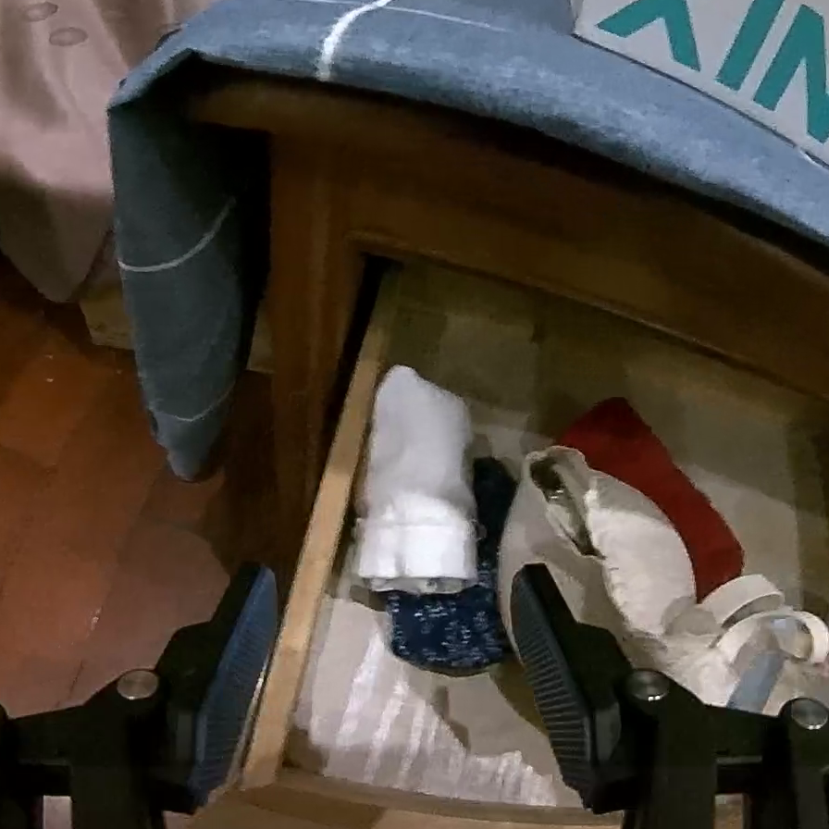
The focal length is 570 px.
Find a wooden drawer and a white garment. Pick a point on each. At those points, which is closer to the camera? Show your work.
Wooden drawer: at (798, 477), depth ≈ 34.2 cm
White garment: at (418, 544), depth ≈ 21.9 cm
Depths: 21.9 < 34.2
Closer to the camera: white garment
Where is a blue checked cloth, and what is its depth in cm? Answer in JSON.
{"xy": [439, 1], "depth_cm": 12.0}
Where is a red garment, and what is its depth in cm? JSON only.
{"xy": [619, 444], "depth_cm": 28.2}
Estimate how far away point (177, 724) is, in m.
0.067
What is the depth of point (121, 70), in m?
0.402
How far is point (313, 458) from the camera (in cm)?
31.2
